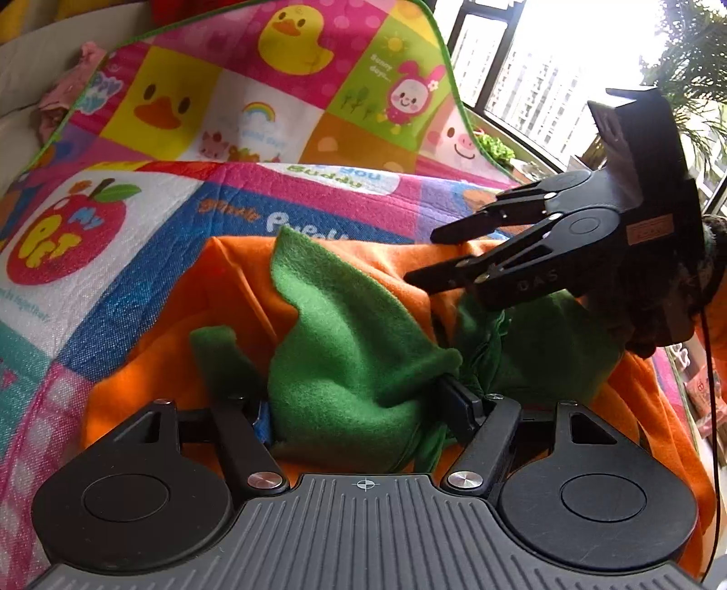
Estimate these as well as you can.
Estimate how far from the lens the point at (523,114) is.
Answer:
~221.2 cm
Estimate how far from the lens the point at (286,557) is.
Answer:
~4.1 cm
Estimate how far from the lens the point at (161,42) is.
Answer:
~39.4 cm
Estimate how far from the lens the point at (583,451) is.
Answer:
~6.3 cm
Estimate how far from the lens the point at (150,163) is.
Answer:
~29.1 cm
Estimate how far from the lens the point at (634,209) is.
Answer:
~12.7 cm
